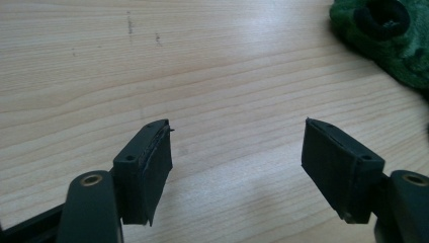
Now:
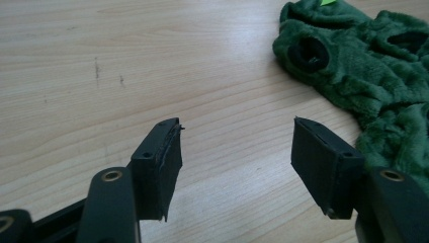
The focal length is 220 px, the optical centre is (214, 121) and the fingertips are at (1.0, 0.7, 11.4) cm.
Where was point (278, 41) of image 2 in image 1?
[337, 6]
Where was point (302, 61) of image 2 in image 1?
[374, 24]
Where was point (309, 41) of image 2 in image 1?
[380, 2]
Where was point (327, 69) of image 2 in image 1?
[405, 36]
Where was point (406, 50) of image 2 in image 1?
out of view
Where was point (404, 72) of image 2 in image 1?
out of view
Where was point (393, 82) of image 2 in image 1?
out of view
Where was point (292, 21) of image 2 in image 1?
out of view
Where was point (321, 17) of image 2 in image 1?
out of view
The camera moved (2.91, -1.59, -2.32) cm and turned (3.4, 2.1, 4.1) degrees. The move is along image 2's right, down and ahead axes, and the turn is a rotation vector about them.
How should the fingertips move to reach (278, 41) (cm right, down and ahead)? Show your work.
In image 1: (337, 6)
Lens distortion: small
Without the rotation = (337, 6) rotated by (-3.4, -2.1, -4.1) degrees = (316, 16)
Shift in x = 316 - 278 = 38 px
Pixels from centre = 316 - 214 = 102 px
Depth = (focal length · move right - pixels from centre · move ahead) / shift = (220 · 2.91 - 102 · (-2.32)) / 38 = (640.2 - (-236.64)) / 38 = 876.84 / 38 = 23.1 cm
Right of the camera = (x - centre x) · depth / focal length = (278 - 214) · 23.1 / 220 = 6.7 cm
Down from the camera = (y - centre y) · depth / focal length = (41 - 121) · 23.1 / 220 = -8.4 cm
From the fingertips = (right, down, depth) - fingertips = (6.7, -8.4, 23.1) - (1.0, 0.7, 11.4) = (5.7, -9.1, 11.7) cm
Between the fingers? no
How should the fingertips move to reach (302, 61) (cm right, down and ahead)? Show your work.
In image 1: (374, 24)
Lens distortion: small
Without the rotation = (374, 24) rotated by (-3.4, -2.1, -4.1) degrees = (352, 31)
Shift in x = 352 - 302 = 50 px
Pixels from centre = 352 - 214 = 138 px
Depth = (focal length · move right - pixels from centre · move ahead) / shift = (220 · 2.91 - 138 · (-2.32)) / 50 = (640.2 - (-320.16)) / 50 = 960.36 / 50 = 19.2 cm
Right of the camera = (x - centre x) · depth / focal length = (302 - 214) · 19.2 / 220 = 7.7 cm
Down from the camera = (y - centre y) · depth / focal length = (61 - 121) · 19.2 / 220 = -5.2 cm
From the fingertips = (right, down, depth) - fingertips = (7.7, -5.2, 19.2) - (1.0, 0.7, 11.4) = (6.7, -5.9, 7.8) cm
Between the fingers? no
